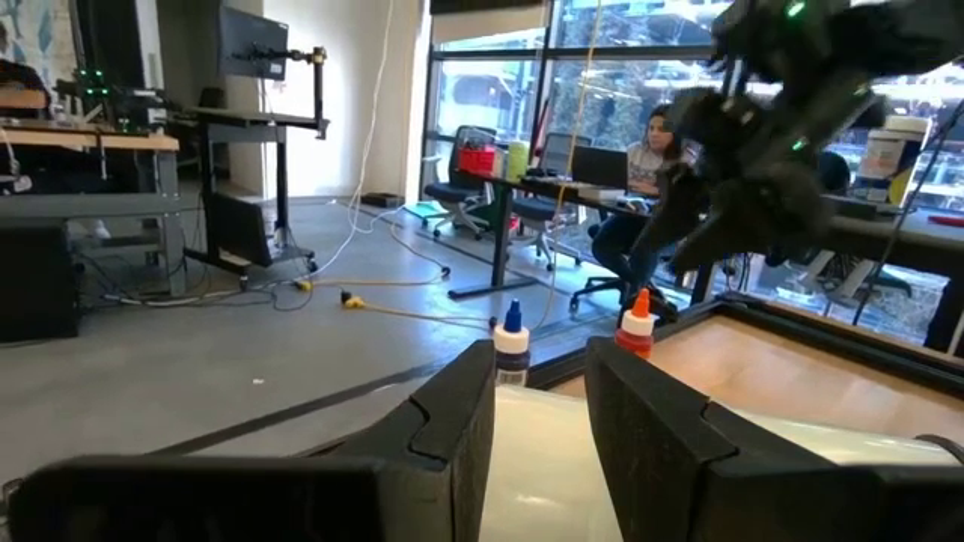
- the small bottle at pixel x=509, y=331 axial distance ahead of gripper: 25.1 cm
